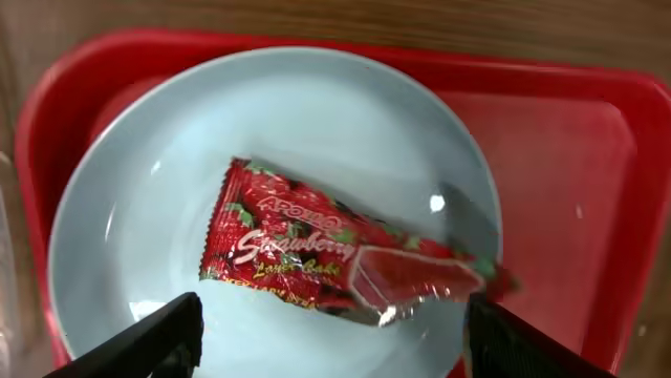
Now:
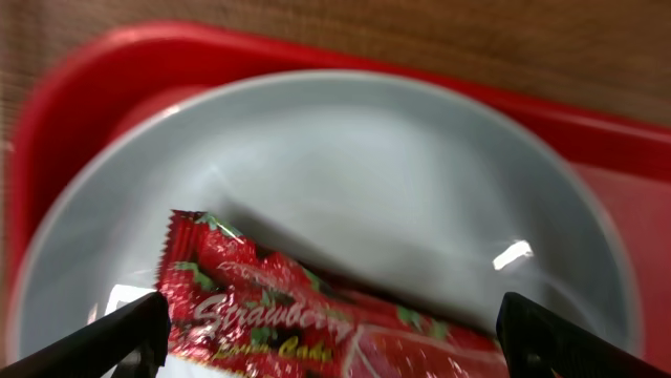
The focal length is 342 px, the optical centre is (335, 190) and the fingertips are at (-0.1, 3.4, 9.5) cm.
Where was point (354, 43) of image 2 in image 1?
[270, 26]
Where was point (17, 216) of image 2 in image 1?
[32, 212]
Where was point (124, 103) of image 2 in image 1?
[101, 96]
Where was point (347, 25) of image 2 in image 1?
[262, 14]
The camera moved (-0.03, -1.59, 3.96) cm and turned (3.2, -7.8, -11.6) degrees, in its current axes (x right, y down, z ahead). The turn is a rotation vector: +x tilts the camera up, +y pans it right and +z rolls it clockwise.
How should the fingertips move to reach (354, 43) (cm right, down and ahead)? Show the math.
Match in image 1: (270, 26)
Lens distortion: small
Corrected for the turn = (270, 26) rotated by (-3.2, 7.8, 11.6) degrees = (349, 46)
Parallax in x = 349 - 354 = -5 px, too small to triangulate
Depth by eye ~ 10.7 cm
Right of the camera = (x - centre x) * depth / focal length = (354 - 335) * 10.7 / 342 = 0.6 cm
Down from the camera = (y - centre y) * depth / focal length = (43 - 190) * 10.7 / 342 = -4.6 cm
From the fingertips = (right, down, depth) - fingertips = (0.6, -4.6, 10.7) - (-0.1, 3.4, 9.5) = (0.7, -8.0, 1.2) cm
Is that point where the fingertips would close? no
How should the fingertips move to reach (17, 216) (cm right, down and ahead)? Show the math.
Match in image 1: (32, 212)
Lens distortion: small
Corrected for the turn = (32, 212) rotated by (-3.2, 7.8, 11.6) degrees = (106, 177)
Parallax in x = 106 - 17 = 89 px
Pixels from centre = 106 - 335 = -229 px
Depth = (focal length * move right - pixels from centre * move ahead) / parallax = (342 * (-0.03) - (-229) * 3.96) / 89 = (-10.26 - (-906.84)) / 89 = 896.58 / 89 = 10.1 cm
Right of the camera ~ -9.6 cm
Down from the camera ~ 0.8 cm
From the fingertips = (right, down, depth) - fingertips = (-9.6, 0.8, 10.1) - (-0.1, 3.4, 9.5) = (-9.5, -2.6, 0.6) cm
Is that point where the fingertips would close? no
